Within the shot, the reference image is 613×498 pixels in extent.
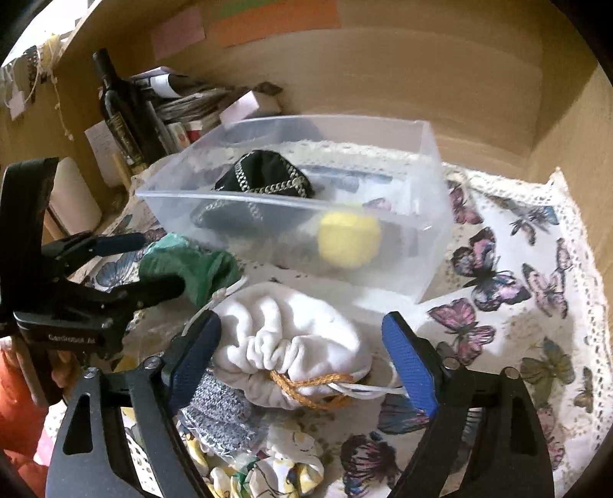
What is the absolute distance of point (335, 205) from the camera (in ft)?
0.39

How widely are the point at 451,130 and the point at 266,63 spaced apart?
31.1cm

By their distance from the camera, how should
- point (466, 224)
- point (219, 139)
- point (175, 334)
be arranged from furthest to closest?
point (219, 139), point (466, 224), point (175, 334)

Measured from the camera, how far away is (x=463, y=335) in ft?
0.42

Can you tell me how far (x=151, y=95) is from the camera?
25.7 centimetres

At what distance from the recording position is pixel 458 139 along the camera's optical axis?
274 mm

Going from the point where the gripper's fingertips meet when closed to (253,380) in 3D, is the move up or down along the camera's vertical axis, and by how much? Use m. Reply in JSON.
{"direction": "down", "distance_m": 0.021}

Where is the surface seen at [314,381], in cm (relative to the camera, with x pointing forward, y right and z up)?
(9.1, 0.6, -5.5)

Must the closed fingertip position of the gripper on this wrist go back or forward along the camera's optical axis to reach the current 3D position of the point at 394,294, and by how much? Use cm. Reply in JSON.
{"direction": "forward", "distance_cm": 3.0}

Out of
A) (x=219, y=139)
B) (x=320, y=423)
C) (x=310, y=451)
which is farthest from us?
(x=219, y=139)

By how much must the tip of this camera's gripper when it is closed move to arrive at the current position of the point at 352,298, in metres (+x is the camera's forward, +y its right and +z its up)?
(0.033, 0.036, 0.005)

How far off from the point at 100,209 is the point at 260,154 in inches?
14.70

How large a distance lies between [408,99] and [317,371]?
14.12 inches

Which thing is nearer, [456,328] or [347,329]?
[347,329]

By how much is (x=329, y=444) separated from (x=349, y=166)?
0.28 meters

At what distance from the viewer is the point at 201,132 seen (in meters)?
0.31

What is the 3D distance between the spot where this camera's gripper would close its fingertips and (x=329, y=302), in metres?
0.04

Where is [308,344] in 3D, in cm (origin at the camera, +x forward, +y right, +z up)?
(9.8, 0.3, -3.9)

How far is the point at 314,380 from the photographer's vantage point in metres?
0.09

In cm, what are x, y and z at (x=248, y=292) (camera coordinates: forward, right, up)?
(12.1, -2.7, -2.0)

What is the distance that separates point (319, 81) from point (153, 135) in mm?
277

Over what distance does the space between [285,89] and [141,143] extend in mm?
246

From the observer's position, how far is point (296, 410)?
0.11 metres

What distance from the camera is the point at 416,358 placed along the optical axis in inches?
2.88

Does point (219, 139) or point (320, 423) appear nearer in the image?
point (320, 423)

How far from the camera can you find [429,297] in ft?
0.50

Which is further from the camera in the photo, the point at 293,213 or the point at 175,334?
the point at 175,334
